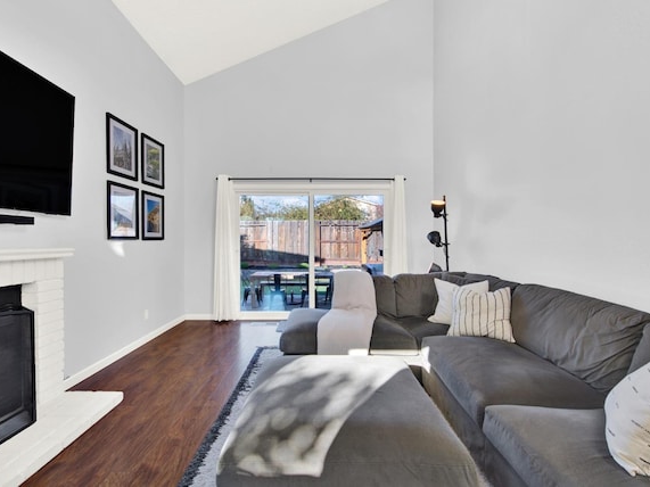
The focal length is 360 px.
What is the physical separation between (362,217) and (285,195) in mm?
1187

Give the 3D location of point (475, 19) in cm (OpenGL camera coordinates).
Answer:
(166, 248, -411)

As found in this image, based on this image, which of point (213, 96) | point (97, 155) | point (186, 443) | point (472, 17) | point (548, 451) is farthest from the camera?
point (213, 96)

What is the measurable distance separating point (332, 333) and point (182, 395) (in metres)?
1.23

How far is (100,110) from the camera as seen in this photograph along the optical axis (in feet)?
10.5

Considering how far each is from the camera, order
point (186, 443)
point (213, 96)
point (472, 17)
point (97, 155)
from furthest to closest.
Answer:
point (213, 96), point (472, 17), point (97, 155), point (186, 443)

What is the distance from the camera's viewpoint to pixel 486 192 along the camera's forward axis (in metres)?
3.88

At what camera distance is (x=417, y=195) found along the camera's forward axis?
5.32 m

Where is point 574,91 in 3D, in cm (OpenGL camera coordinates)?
(174, 106, -261)

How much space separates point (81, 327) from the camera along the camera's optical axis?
9.56 feet

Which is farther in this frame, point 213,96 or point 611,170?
point 213,96

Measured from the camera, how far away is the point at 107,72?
3.32 m

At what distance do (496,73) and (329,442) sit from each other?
3.72m

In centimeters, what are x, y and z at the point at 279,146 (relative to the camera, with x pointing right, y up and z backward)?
(-66, 140, -522)

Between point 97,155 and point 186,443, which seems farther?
point 97,155

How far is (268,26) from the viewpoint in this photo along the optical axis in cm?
463

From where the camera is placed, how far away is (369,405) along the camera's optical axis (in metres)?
1.60

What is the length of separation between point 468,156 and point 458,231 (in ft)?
2.99

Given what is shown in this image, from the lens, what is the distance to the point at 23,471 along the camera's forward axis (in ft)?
5.55

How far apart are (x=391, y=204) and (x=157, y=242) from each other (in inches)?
125

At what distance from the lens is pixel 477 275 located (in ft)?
11.6

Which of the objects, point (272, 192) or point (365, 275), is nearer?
point (365, 275)

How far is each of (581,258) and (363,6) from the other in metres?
4.45
